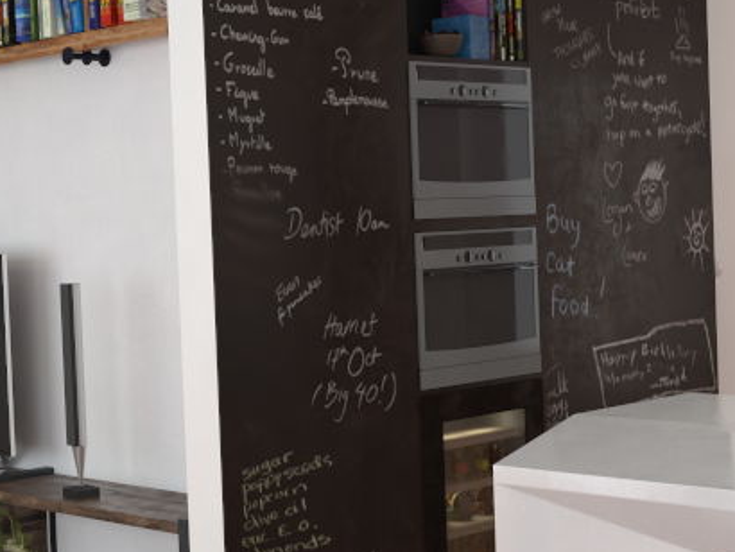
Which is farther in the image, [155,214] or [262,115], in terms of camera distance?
[155,214]

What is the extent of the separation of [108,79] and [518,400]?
1.69 m

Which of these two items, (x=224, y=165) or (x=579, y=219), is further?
(x=579, y=219)

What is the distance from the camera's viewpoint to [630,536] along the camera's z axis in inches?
114

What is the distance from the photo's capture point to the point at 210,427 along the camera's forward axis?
13.7ft

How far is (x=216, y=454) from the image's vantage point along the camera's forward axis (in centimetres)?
416

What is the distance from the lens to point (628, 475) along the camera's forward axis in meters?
2.87

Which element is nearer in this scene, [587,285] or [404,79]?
[404,79]

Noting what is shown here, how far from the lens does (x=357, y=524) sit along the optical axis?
14.9 feet

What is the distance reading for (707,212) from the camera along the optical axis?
5.92 m

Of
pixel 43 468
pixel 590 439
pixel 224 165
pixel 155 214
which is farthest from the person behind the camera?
pixel 43 468

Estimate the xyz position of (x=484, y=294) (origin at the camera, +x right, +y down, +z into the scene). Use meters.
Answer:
(0.35, 0.06, 4.95)

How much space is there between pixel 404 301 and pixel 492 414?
21.0 inches

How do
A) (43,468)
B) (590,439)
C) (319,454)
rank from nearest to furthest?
(590,439), (319,454), (43,468)

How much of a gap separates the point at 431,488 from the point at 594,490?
6.16 feet

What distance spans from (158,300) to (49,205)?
0.66 m

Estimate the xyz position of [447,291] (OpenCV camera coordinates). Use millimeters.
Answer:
(234, 46, 4814)

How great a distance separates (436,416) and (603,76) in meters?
1.40

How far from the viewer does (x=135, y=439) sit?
5.22 meters

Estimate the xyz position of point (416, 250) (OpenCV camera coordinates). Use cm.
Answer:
(14, -8, 471)

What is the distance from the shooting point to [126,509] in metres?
4.79

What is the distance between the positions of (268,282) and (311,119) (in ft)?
1.57

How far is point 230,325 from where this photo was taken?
4.16m
